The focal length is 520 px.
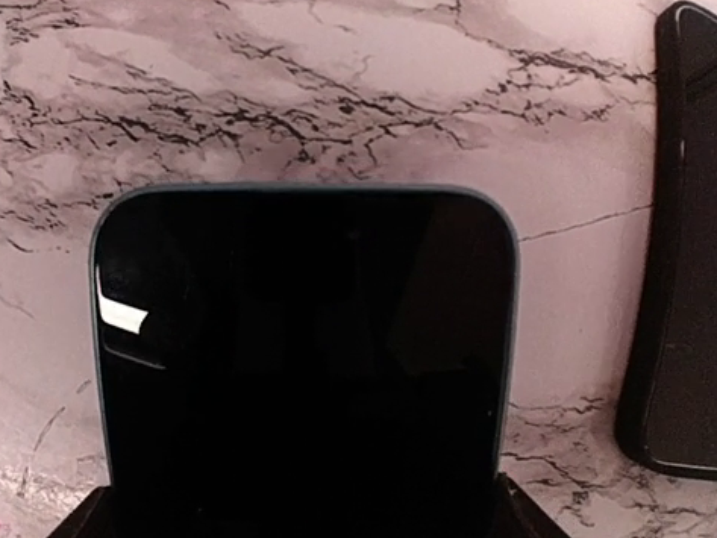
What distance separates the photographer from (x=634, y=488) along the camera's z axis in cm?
13.3

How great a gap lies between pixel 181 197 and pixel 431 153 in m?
0.064

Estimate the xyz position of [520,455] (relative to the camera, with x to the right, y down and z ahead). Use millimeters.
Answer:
(43, 48, 127)

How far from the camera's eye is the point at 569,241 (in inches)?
5.27

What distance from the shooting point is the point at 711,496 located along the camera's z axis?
5.46 inches

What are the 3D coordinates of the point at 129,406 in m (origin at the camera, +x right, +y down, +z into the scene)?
(-0.045, 0.028, 0.094)

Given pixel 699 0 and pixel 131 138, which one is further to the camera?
pixel 699 0

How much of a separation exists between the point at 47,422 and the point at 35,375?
0.012 metres

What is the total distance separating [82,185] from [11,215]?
0.068 ft

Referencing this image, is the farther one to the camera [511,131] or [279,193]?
[511,131]

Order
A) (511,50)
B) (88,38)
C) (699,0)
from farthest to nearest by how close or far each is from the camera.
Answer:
(699,0) → (511,50) → (88,38)

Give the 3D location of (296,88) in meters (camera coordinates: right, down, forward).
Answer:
(-0.015, -0.045, 0.124)

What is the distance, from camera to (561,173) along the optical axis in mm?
135

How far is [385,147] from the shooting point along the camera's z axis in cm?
12.7

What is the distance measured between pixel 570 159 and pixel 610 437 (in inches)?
3.07

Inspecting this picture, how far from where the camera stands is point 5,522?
0.101 meters

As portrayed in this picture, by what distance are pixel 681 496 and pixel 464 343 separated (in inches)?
4.22

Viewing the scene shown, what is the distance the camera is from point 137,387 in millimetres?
94

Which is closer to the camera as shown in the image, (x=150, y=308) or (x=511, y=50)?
(x=150, y=308)

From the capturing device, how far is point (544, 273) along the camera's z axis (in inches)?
5.19

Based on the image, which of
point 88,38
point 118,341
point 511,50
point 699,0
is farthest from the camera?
point 699,0

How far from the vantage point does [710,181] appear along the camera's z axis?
134 mm

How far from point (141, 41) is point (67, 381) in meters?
0.088
